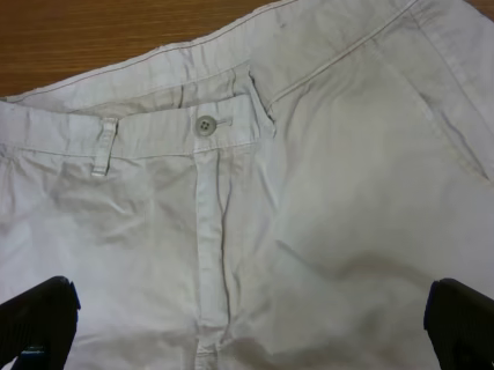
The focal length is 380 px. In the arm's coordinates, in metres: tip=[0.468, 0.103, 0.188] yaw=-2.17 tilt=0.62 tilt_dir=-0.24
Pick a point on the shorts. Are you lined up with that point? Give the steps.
Shorts: at (315, 161)
Spot straight below the gripper: (314, 245)
Gap right in the picture ≈ 0.002 m
Gap up in the picture ≈ 0.062 m
Picture right, in the arm's axes = (cos(yaw), sin(yaw)) = (cos(-2.17), sin(-2.17)) = (-0.564, -0.826)
Picture up, in the arm's axes = (-sin(yaw), cos(yaw)) = (0.826, -0.564)
Move = gap right × picture right + gap up × picture up = 0.002 × (-0.564, -0.826) + 0.062 × (0.826, -0.564) = (0.050, -0.037) m
New position = tip + move = (0.468, 0.103) + (0.050, -0.037) = (0.518, 0.066) m
Distance to move = √(0.050² + (-0.037)²) = 0.062 m
Lined up (within 0.02 m)? 0.062 ≥ 0.02, so no
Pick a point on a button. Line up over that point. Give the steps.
Button: at (204, 123)
Spot straight below the gripper: (314, 245)
Gap right in the picture ≈ -0.088 m
Gap up in the picture ≈ 0.097 m
Picture right, in the arm's axes = (cos(yaw), sin(yaw)) = (cos(-2.17), sin(-2.17)) = (-0.564, -0.826)
Picture up, in the arm's axes = (-sin(yaw), cos(yaw)) = (0.826, -0.564)
Move = gap right × picture right + gap up × picture up = -0.088 × (-0.564, -0.826) + 0.097 × (0.826, -0.564) = (0.130, 0.018) m
New position = tip + move = (0.468, 0.103) + (0.130, 0.018) = (0.598, 0.121) m
Distance to move = √(0.130² + 0.018²) = 0.131 m
Lined up to begin with (within 0.02 m)? 0.131 ≥ 0.02, so no
